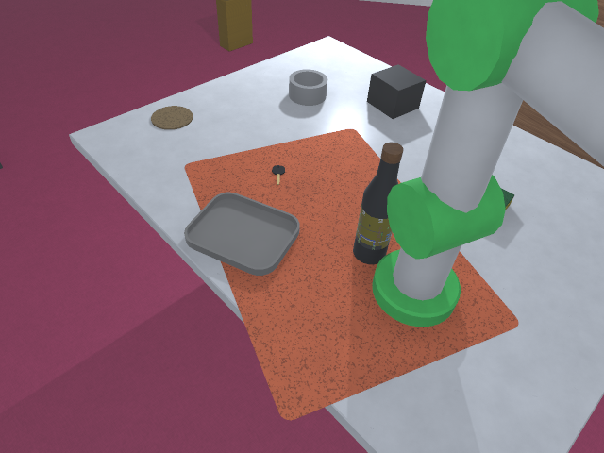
Compared with pixel x=309, y=98, is the bottle at x=376, y=209 closer to the camera?
Answer: yes
How far back from the lens is the tray at x=243, y=233? Tell me briefly.
Answer: Looking through the camera, the tray at x=243, y=233 is about 844 mm away.
Given pixel x=523, y=162 and pixel x=223, y=92, return the one closer to the camera. Tell me briefly.
Answer: Measured from the camera, the closer of pixel x=523, y=162 and pixel x=223, y=92 is pixel x=523, y=162.
